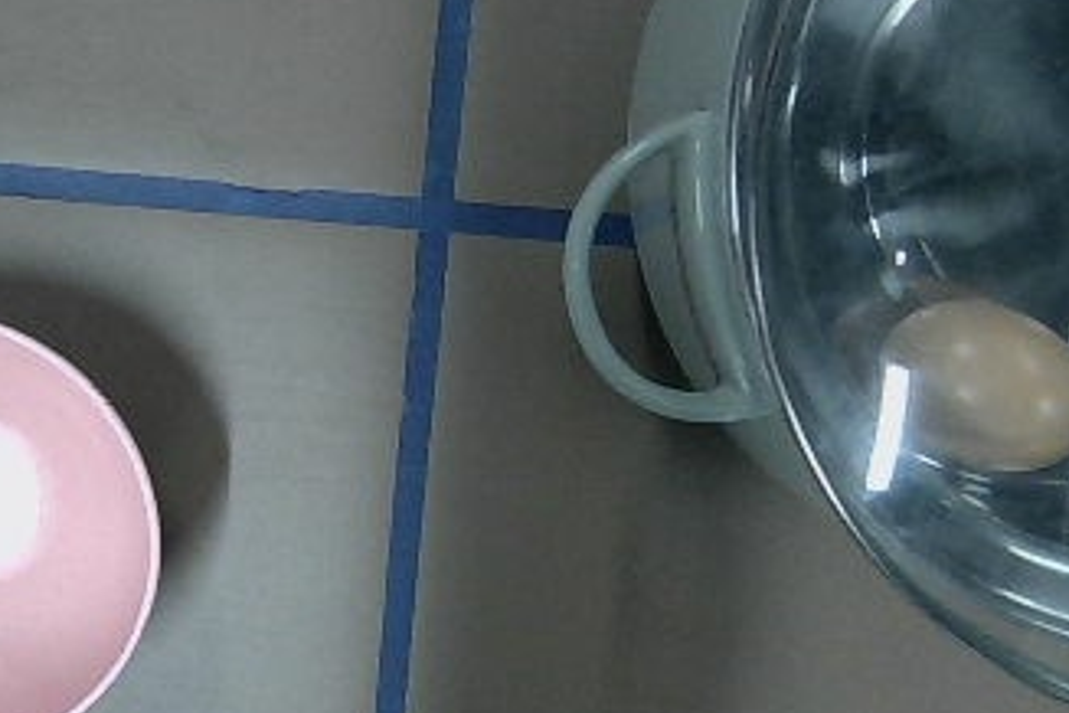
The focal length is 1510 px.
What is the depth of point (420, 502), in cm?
48.4
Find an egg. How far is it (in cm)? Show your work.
Position in the image: (988, 381)
Edges: (957, 299), (1029, 471)
Size in the image = sqrt((1029 - 957)^2 + (471 - 299)^2) = 186 px
Real size ≈ 4.9 cm
Distance from the camera = focal length * real size / size in the image = 1510 * 4.9 / 186 = 39.8 cm
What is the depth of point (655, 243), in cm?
41.1
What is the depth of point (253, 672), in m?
0.496
